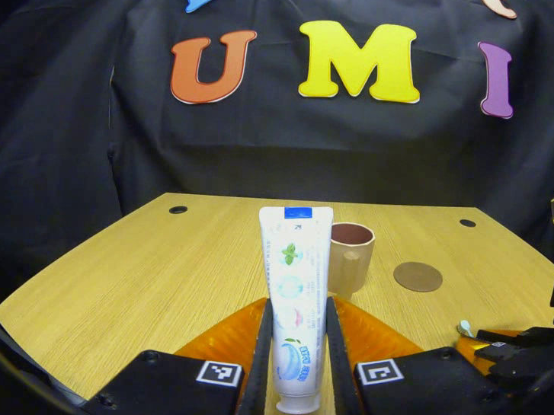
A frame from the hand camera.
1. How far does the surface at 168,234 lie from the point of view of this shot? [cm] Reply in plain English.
Along the camera's viewing axis, the surface at 168,234 is 48.1 centimetres out.
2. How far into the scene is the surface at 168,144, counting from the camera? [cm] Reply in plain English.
The surface at 168,144 has a depth from the camera of 71.5 centimetres.
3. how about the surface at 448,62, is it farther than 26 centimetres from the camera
yes
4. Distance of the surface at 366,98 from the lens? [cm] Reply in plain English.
The range from the camera to the surface at 366,98 is 56.7 centimetres.
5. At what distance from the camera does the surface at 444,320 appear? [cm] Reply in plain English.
The surface at 444,320 lies at roughly 23.6 centimetres from the camera.
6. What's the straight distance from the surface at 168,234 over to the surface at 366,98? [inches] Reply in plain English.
The actual distance between the surface at 168,234 and the surface at 366,98 is close to 24.7 inches.
